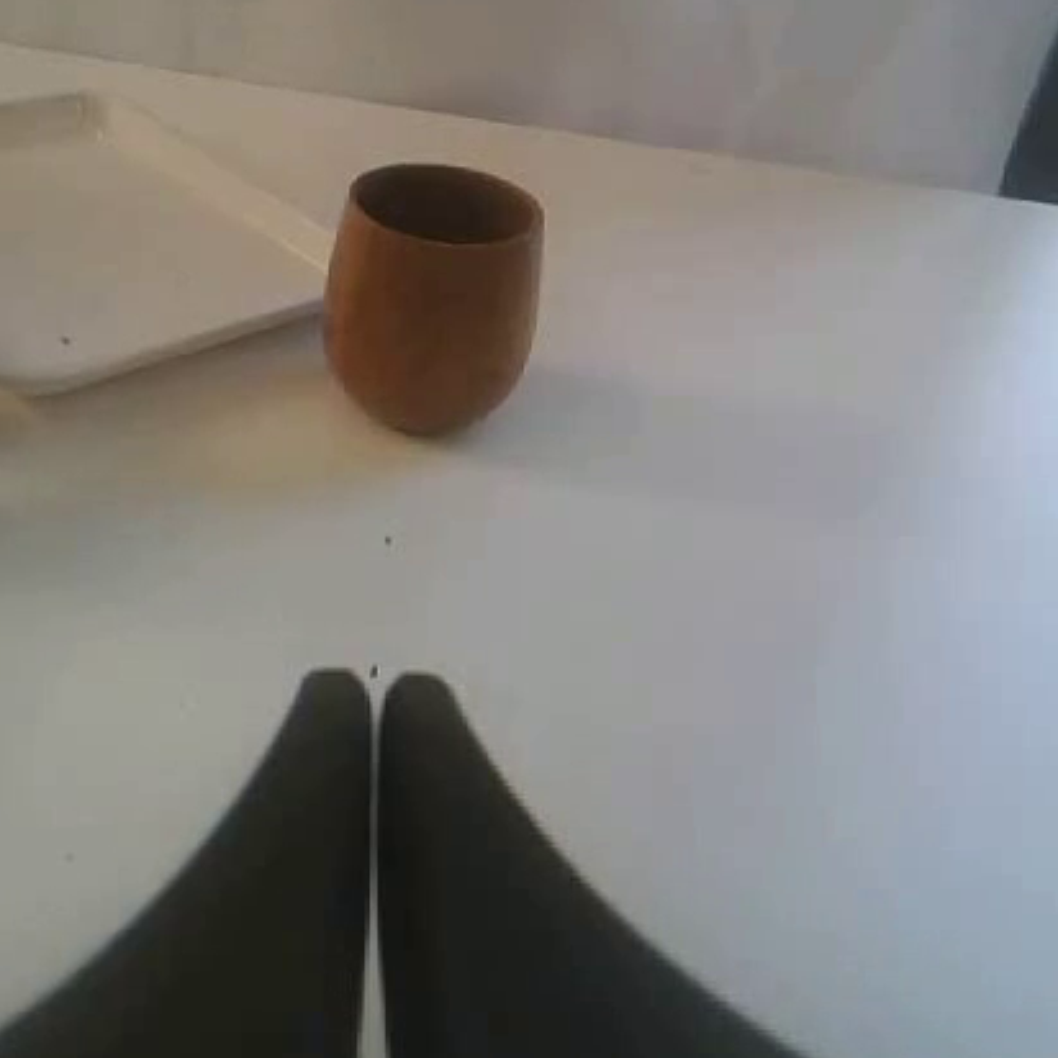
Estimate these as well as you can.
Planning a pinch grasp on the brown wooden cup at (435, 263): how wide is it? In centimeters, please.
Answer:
Something like 7 cm.
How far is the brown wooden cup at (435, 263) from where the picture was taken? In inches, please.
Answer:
About 16 in from the camera.
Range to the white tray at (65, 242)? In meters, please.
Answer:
About 0.54 m.
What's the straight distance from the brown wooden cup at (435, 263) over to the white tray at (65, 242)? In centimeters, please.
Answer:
Estimated: 21 cm.
